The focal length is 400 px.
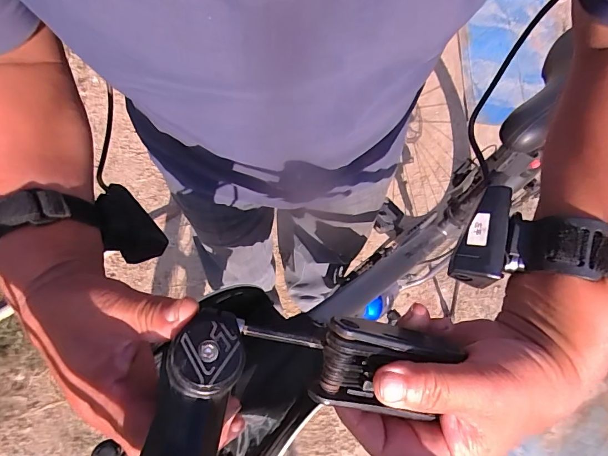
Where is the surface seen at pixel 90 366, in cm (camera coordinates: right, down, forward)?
(-11.5, 7.5, 21.2)

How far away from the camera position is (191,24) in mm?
225

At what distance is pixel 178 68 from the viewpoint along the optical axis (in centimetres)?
24.6

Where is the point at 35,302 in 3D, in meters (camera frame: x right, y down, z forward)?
(-0.160, 0.044, 0.235)

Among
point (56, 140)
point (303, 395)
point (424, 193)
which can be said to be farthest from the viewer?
point (424, 193)

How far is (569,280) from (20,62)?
40.4 centimetres

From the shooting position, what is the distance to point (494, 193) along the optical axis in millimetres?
282

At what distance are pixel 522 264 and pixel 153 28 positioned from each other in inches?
10.68

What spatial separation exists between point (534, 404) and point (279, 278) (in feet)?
3.47

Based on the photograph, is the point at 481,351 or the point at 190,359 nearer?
the point at 190,359

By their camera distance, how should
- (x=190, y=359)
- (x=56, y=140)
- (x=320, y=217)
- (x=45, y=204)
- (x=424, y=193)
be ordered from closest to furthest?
(x=190, y=359) < (x=45, y=204) < (x=56, y=140) < (x=320, y=217) < (x=424, y=193)

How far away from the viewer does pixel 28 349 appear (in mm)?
1170

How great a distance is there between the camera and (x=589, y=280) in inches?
9.14

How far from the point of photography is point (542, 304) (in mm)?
248

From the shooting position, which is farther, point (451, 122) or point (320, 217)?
point (451, 122)

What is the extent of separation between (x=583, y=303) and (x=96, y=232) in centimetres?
32.9

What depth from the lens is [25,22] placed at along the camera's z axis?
0.887 feet

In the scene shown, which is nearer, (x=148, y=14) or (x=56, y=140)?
(x=148, y=14)

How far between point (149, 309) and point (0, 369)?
1.24 m

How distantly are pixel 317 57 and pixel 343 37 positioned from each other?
0.02 metres

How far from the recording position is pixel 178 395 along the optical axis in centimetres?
18.2

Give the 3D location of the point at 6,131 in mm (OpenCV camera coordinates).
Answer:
(-205, -66, 273)

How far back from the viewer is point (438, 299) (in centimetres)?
127.2
